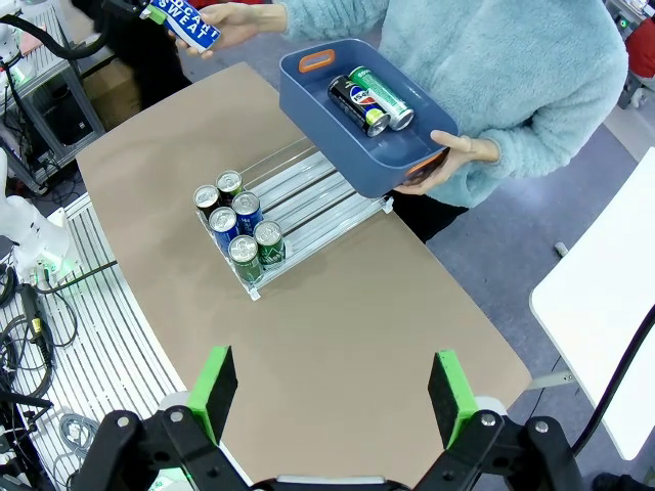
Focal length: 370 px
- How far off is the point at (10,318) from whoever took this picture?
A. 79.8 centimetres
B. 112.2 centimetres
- A.
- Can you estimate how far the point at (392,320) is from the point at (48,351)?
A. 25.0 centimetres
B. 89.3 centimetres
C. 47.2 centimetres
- B.
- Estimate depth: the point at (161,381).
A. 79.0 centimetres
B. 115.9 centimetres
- A.
